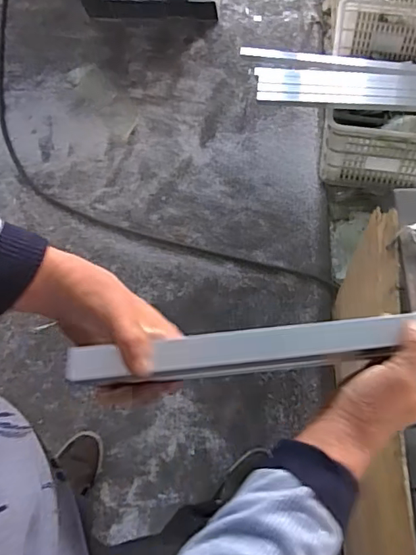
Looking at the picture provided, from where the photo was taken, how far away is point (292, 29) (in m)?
1.793

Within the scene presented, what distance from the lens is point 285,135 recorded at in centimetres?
163.9

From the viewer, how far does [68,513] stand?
0.504 metres

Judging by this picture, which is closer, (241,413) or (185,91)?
(241,413)

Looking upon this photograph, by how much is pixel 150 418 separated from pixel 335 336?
1072 millimetres

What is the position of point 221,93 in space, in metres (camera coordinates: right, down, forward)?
(0.053, -0.677, 1.730)

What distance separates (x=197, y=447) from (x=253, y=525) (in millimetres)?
1020

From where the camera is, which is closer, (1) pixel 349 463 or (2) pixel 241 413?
(1) pixel 349 463

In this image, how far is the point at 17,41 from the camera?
1.922 metres

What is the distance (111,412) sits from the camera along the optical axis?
1.456 m

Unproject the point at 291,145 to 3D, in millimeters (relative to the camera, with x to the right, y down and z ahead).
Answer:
(291, -458, 1621)

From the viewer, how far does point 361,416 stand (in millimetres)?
419

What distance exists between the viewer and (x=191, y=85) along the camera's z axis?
1.751 metres

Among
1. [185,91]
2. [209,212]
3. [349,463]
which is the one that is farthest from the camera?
[185,91]

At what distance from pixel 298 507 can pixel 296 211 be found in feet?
4.035

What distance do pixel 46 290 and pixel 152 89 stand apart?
1.464 m

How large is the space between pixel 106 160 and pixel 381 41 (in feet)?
3.388

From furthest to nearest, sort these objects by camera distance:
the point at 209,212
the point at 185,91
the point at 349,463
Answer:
1. the point at 185,91
2. the point at 209,212
3. the point at 349,463

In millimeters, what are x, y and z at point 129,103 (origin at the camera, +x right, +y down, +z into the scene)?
(-272, -632, 1750)

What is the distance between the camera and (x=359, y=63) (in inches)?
52.20

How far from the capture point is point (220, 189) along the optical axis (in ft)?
5.268

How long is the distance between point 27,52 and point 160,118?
626 mm

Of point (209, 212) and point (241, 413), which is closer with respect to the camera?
point (241, 413)
